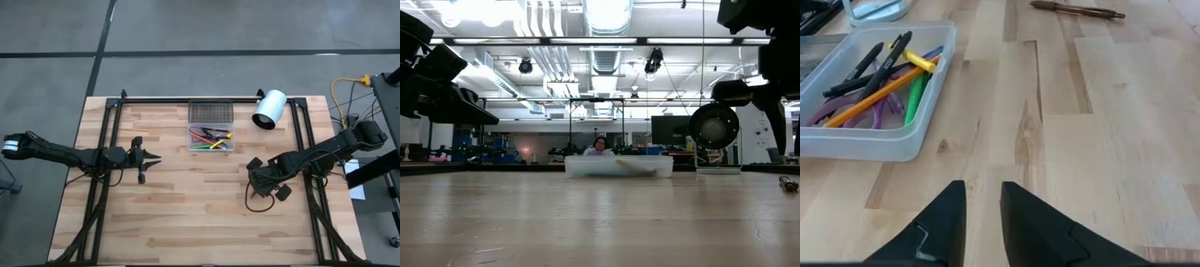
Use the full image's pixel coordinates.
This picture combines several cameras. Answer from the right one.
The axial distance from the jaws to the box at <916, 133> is 0.15 metres.
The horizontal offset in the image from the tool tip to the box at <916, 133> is 0.04 metres left.
